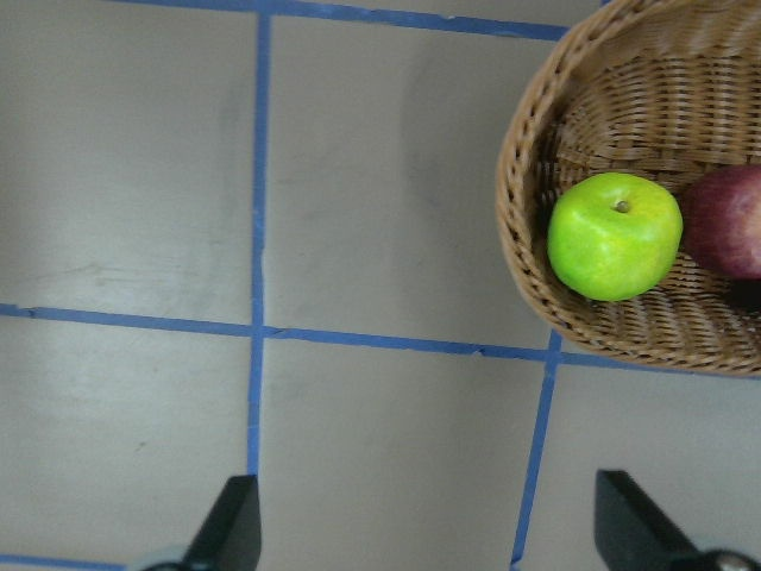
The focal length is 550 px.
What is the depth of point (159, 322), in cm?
43.4
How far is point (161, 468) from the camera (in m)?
0.467
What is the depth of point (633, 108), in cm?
38.6
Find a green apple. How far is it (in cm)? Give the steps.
Pixel: (614, 237)
Edges: (548, 236), (680, 236)
Apparent size = 680 - 548 = 132 px
Physical size ~ 7.8 cm
Depth = focal length * physical size / apparent size = 550 * 7.8 / 132 = 32.5 cm
